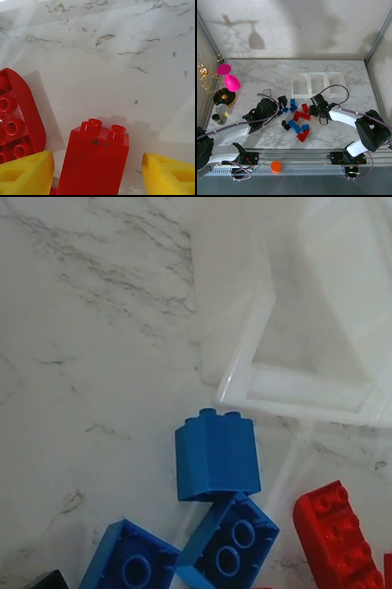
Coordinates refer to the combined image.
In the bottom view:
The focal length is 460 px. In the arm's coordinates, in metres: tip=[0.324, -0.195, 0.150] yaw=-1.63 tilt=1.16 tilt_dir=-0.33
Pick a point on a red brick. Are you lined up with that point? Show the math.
Red brick: pixel (338, 540)
Spot straight below the gripper: (32, 551)
Gap right in the image ≈ 0.158 m
Gap up in the image ≈ 0.016 m
Image right, in the arm's axes = (cos(yaw), sin(yaw)) = (cos(-1.63), sin(-1.63)) = (-0.059, -0.998)
Image up, in the arm's axes = (-sin(yaw), cos(yaw)) = (0.998, -0.059)
Move = gap right × image right + gap up × image up = 0.158 × (-0.059, -0.998) + 0.016 × (0.998, -0.059) = (0.007, -0.159) m
Target = tip + move = (0.324, -0.195) + (0.007, -0.159) = (0.331, -0.354) m
Length of the move = √(0.007² + (-0.159)²) = 0.159 m
Lined up (within 0.02 m)? 0.159 ≥ 0.02, so no
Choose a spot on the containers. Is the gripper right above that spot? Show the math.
Containers: pixel (304, 397)
Spot straight below the gripper: (32, 551)
Gap right in the image ≈ 0.128 m
Gap up in the image ≈ 0.090 m
Image right, in the arm's axes = (cos(yaw), sin(yaw)) = (cos(-1.63), sin(-1.63)) = (-0.059, -0.998)
Image up, in the arm's axes = (-sin(yaw), cos(yaw)) = (0.998, -0.059)
Move = gap right × image right + gap up × image up = 0.128 × (-0.059, -0.998) + 0.090 × (0.998, -0.059) = (0.082, -0.133) m
Target = tip + move = (0.324, -0.195) + (0.082, -0.133) = (0.406, -0.328) m
Length of the move = √(0.082² + (-0.133)²) = 0.156 m
Lined up (within 0.02 m)? 0.156 ≥ 0.02, so no
